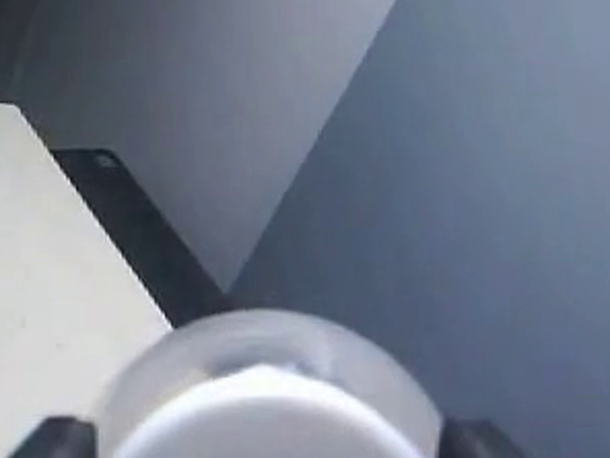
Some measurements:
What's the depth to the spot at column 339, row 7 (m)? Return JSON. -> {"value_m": 1.051}
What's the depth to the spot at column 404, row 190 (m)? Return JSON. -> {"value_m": 0.856}
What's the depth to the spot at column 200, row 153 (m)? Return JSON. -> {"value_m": 1.204}
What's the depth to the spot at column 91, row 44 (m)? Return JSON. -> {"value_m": 1.375}
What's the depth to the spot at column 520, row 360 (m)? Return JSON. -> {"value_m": 0.789}
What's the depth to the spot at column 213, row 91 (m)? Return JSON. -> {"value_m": 1.189}
